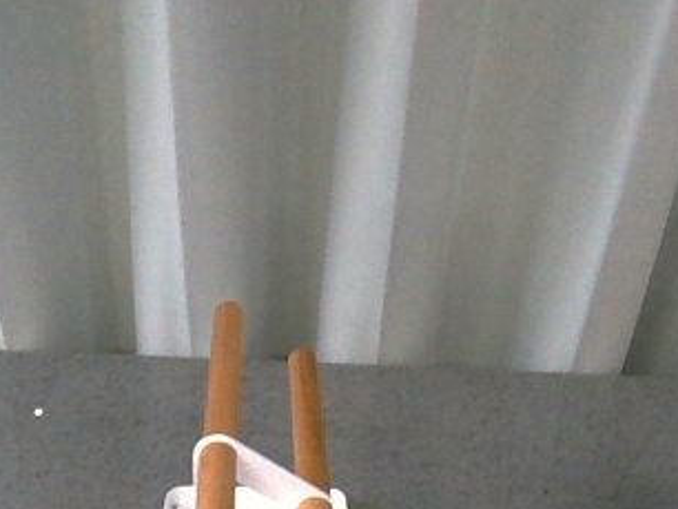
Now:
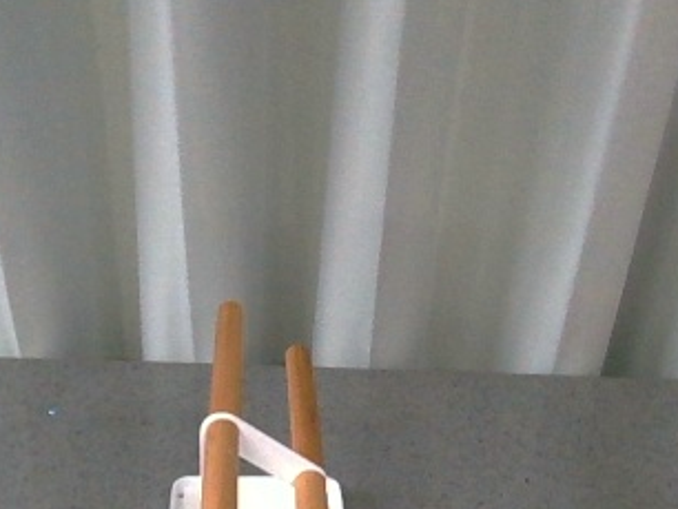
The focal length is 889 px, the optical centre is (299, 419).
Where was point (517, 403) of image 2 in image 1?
[533, 405]
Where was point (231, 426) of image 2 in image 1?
[228, 449]
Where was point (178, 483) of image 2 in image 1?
[172, 493]
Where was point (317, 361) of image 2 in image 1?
[323, 357]
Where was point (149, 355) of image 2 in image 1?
[143, 348]
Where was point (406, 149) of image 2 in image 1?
[420, 133]
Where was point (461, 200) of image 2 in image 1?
[478, 187]
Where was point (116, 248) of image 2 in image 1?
[108, 236]
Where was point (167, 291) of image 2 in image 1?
[162, 282]
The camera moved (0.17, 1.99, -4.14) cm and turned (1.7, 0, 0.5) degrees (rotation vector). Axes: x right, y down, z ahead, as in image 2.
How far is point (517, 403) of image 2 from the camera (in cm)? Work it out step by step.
Match in image 1: (533, 405)
Lens distortion: small
Corrected for the turn = (533, 405) rotated by (-1.7, 0, -0.5) degrees = (533, 429)
Shift in y = 429 − 403 = 26 px
Pixels from centre = 429 − 419 = 10 px
Depth = (focal length × move down − pixels from centre × move ahead) / shift = (889 × 1.99 − 10 × (-4.14)) / 26 = (1769.11 − (-41.4)) / 26 = 1810.51 / 26 = 69.6 cm
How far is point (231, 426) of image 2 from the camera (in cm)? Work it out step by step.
Match in image 1: (228, 449)
Lens distortion: small
Corrected for the turn = (228, 449) rotated by (-1.7, 0, -0.5) degrees = (228, 476)
Shift in y = 476 − 426 = 50 px
Pixels from centre = 476 − 419 = 57 px
Depth = (focal length × move down − pixels from centre × move ahead) / shift = (889 × 1.99 − 57 × (-4.14)) / 50 = (1769.11 − (-235.98)) / 50 = 2005.09 / 50 = 40.1 cm
